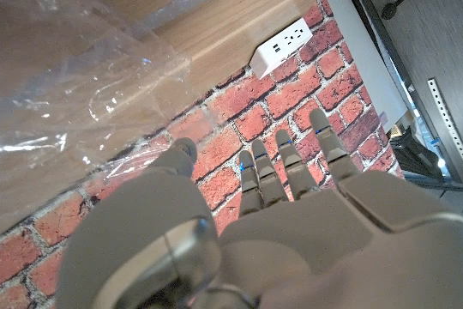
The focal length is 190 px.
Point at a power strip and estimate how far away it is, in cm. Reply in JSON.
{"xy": [276, 50], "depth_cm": 40.5}
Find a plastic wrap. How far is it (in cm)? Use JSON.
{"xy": [86, 85], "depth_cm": 17.5}
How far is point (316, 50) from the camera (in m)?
0.539
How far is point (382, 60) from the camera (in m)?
1.453
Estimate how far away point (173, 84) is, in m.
0.293
